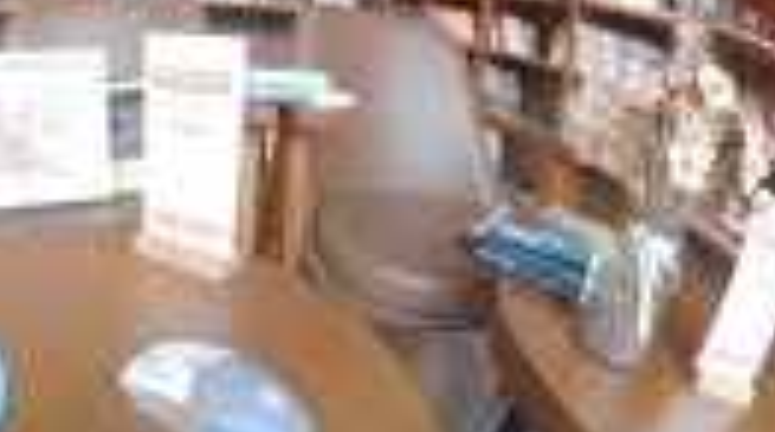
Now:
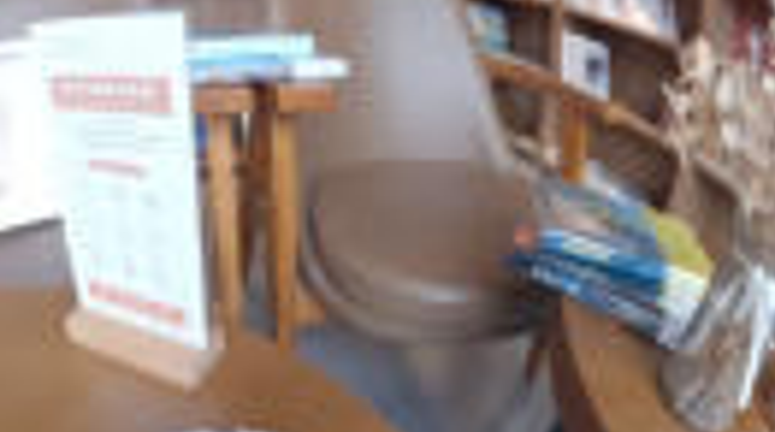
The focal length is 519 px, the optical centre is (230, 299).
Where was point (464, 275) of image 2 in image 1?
[436, 269]
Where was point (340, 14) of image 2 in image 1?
[357, 61]
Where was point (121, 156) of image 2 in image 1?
[194, 121]
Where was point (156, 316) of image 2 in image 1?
[200, 232]
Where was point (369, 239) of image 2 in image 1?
[361, 240]
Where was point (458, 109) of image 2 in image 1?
[452, 151]
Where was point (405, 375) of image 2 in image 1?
hidden
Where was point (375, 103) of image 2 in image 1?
[380, 139]
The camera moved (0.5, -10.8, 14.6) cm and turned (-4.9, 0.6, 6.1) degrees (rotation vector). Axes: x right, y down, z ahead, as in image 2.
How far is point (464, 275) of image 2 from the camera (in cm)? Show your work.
Match in image 1: (436, 269)
Lens distortion: too large to triangulate
Estimated depth ≈ 58.7 cm
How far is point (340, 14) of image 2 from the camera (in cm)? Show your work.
Match in image 1: (357, 61)
Lens distortion: too large to triangulate
Estimated depth ≈ 82.1 cm
